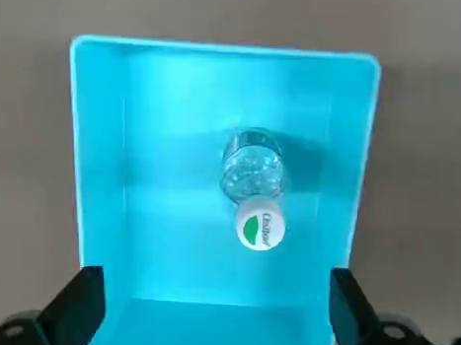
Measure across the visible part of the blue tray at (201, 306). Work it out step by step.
True size ≈ 24.0 cm
Opposite edges: (77, 202), (355, 220)
Size in the image = √((355 - 77)² + (220 - 202)²) = 279 px
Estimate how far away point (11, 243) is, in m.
0.450
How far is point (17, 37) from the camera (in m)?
0.387
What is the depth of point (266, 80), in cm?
39.7
